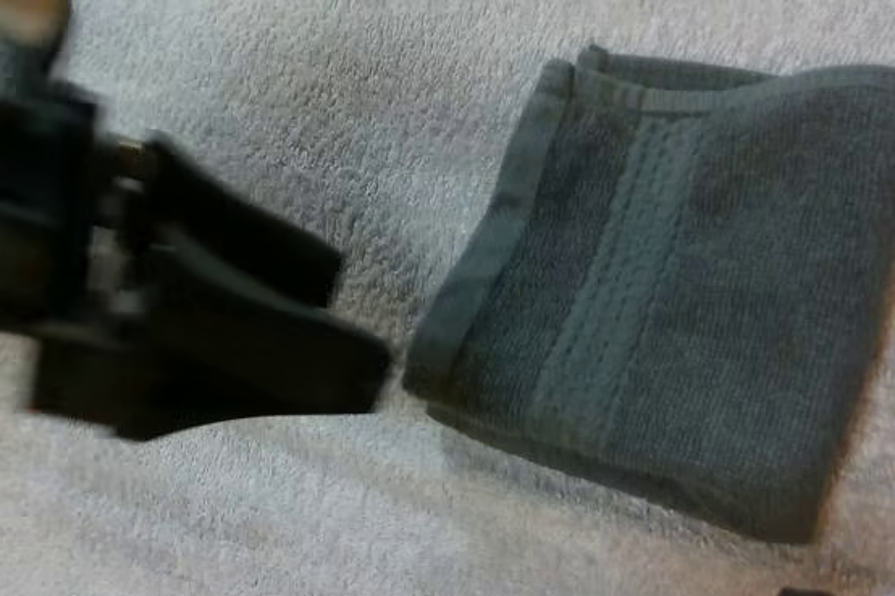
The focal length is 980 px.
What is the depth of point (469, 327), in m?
0.368
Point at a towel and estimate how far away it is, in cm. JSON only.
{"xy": [653, 323], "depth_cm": 34.0}
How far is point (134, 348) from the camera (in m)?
0.251
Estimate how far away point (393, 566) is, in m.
0.389
